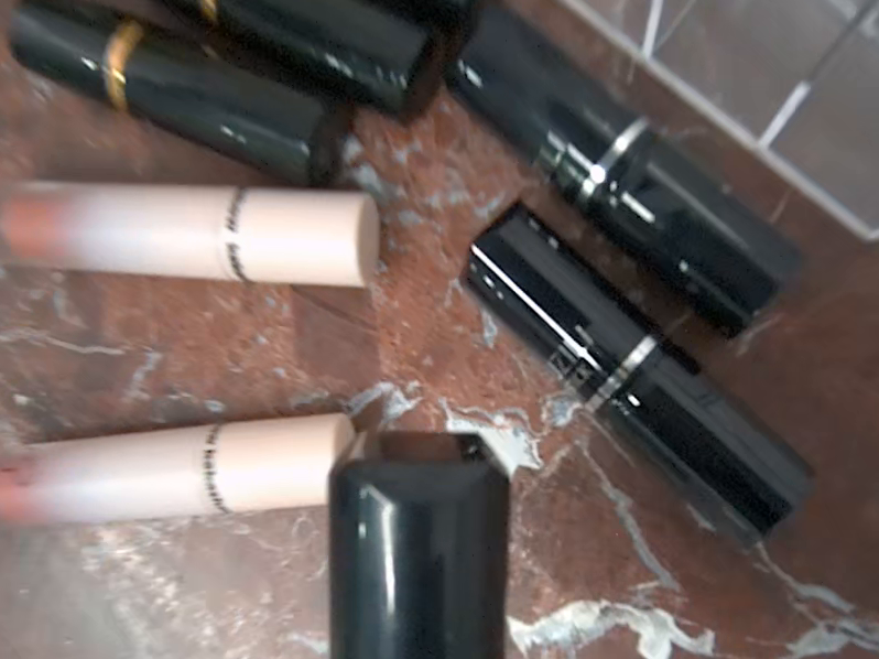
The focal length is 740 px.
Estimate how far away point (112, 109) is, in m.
0.183
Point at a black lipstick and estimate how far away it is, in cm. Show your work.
Position in the image: (738, 471)
Endpoints: (477, 238), (785, 517)
Span in pixels = √((785 − 477)² + (517 − 238)²) = 416 px
Actual span ≈ 7.5 cm
Depth = focal length × actual span / span in pixels = 740 × 7.5 / 416 = 13.3 cm
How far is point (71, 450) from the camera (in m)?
0.172
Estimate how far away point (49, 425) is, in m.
0.189
